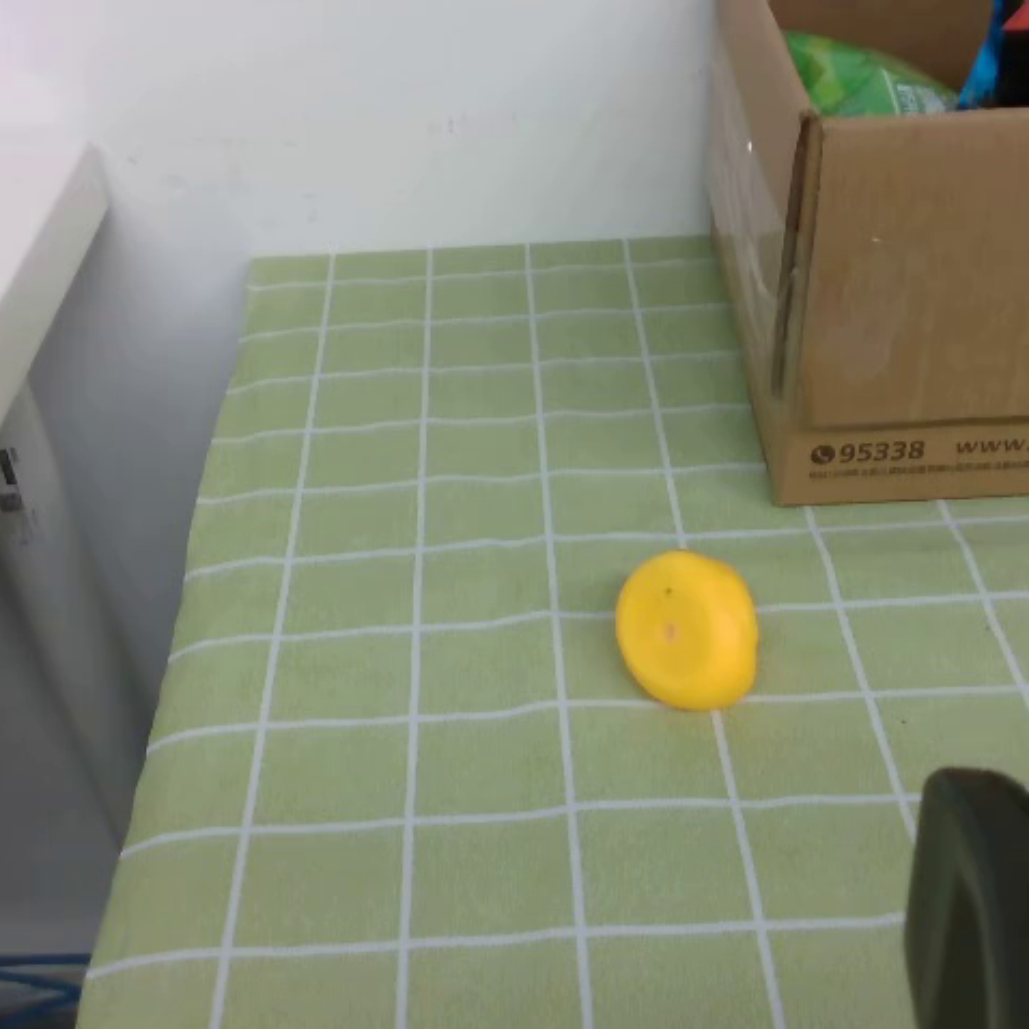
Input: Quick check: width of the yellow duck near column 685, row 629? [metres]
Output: Something like 0.041m.
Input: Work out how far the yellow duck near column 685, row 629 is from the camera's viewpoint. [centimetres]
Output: Approximately 36.8cm.
